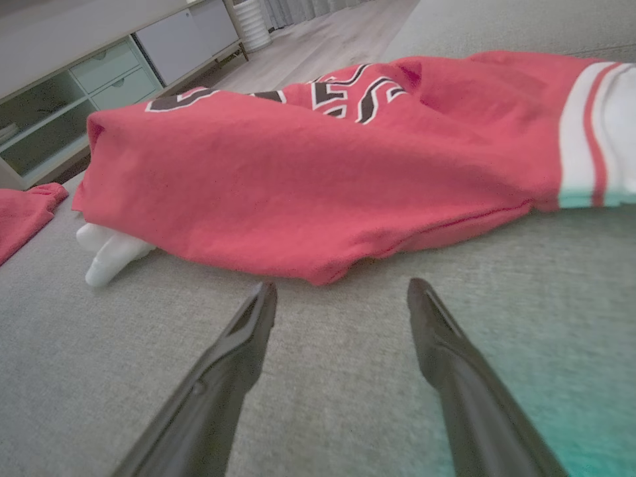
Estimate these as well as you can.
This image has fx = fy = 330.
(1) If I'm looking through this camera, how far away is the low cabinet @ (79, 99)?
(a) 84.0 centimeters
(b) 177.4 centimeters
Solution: (b)
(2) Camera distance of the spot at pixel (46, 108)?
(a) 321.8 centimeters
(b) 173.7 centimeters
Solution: (b)
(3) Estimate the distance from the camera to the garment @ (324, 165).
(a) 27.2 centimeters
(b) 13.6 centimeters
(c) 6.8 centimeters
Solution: (b)
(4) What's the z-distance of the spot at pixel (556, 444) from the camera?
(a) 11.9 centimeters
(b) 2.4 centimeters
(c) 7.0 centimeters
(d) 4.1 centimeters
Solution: (c)
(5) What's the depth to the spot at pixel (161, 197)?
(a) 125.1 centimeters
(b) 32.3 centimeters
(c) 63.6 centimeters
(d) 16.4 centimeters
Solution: (d)
